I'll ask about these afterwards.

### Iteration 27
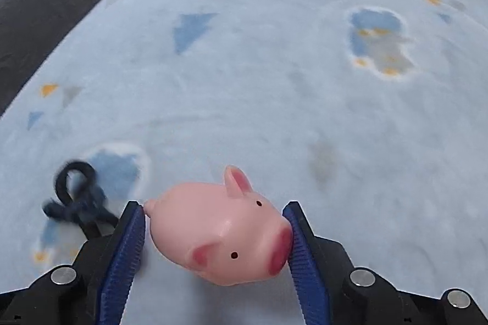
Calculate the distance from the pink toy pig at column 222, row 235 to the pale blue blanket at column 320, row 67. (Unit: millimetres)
154 millimetres


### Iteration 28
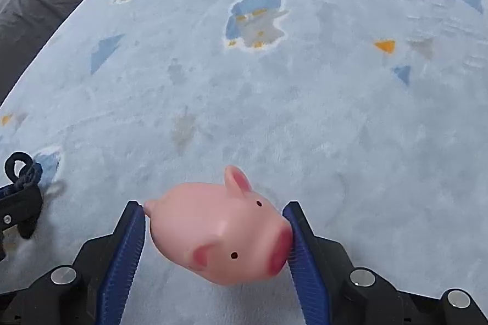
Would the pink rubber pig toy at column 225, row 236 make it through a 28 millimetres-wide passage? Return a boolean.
False

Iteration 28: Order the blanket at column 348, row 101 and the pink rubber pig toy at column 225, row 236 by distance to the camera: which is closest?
The pink rubber pig toy

